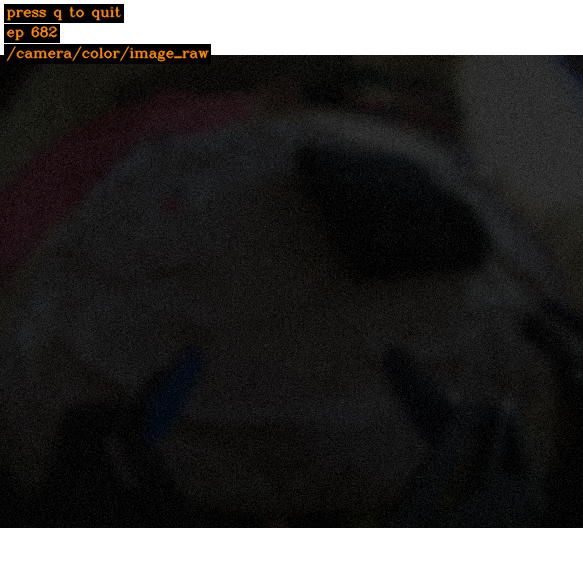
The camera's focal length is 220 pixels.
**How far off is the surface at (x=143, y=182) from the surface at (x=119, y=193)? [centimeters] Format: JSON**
{"estimate_cm": 5.7}

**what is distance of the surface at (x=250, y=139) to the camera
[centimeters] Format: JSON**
{"estimate_cm": 42.8}

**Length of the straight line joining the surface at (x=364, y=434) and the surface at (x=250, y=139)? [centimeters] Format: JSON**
{"estimate_cm": 55.2}

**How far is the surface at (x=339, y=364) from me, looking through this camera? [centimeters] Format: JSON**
{"estimate_cm": 14.9}

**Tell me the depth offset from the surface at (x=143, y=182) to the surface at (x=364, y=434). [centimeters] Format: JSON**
{"estimate_cm": -22.2}

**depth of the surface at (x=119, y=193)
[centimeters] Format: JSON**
{"estimate_cm": 32.5}

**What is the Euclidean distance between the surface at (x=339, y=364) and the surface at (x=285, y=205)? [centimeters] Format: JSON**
{"estimate_cm": 20.3}

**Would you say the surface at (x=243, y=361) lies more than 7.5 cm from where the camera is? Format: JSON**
{"estimate": true}

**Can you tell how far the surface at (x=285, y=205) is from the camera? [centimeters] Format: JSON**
{"estimate_cm": 27.0}

